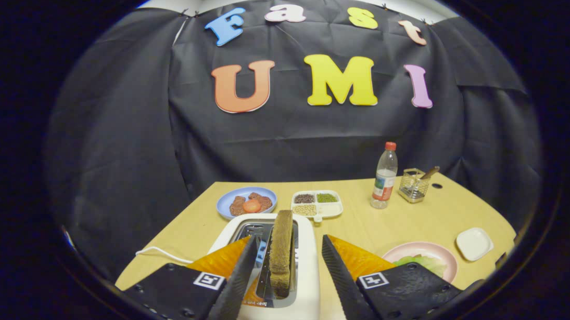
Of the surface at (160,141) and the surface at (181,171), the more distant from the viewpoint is the surface at (181,171).
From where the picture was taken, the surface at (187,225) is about 15.4 inches away.
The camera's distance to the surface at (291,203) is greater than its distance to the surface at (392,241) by 9.4 inches.
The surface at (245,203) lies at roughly 19.3 inches from the camera.
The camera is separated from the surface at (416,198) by 16.5 inches.
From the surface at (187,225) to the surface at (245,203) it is 8.1 inches.
